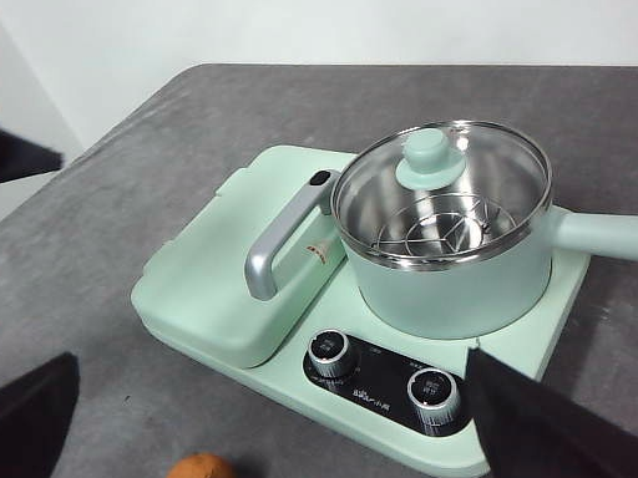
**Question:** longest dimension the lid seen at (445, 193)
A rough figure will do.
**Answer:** 15 cm

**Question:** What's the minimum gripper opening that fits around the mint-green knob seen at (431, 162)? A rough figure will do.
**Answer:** 4 cm

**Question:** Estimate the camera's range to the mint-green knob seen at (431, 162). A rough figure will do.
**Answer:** 40 cm

